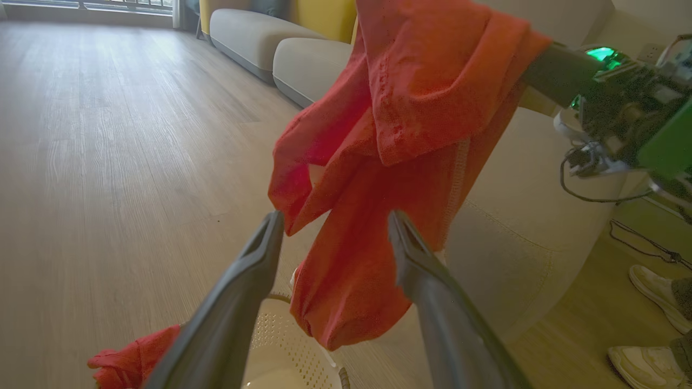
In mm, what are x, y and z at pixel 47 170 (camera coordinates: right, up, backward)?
(-917, 46, -779)

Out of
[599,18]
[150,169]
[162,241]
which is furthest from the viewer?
[599,18]

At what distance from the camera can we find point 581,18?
4.050 feet

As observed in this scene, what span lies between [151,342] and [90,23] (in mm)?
3467

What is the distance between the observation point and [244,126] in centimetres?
126.6

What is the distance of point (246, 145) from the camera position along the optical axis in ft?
3.719

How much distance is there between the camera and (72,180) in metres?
0.770

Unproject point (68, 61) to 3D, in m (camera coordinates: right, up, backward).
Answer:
(-1.669, 0.755, -1.520)

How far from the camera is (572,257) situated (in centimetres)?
44.3

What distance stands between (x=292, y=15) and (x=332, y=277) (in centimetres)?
258.8

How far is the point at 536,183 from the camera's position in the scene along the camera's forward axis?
514 millimetres

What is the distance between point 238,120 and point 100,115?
56.3 cm

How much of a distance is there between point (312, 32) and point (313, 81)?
2.610 feet

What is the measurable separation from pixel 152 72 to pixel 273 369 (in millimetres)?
1905

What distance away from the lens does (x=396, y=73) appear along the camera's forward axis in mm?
146

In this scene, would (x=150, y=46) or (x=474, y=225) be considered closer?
(x=474, y=225)

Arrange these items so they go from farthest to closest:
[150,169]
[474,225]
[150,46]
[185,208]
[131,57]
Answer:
[150,46] → [131,57] → [150,169] → [185,208] → [474,225]

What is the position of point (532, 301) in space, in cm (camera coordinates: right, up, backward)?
(32.2, -19.7, -43.6)

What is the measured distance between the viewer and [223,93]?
1570mm

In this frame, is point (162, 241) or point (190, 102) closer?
point (162, 241)

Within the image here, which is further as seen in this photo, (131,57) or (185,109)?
(131,57)

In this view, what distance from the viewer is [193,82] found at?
1608mm
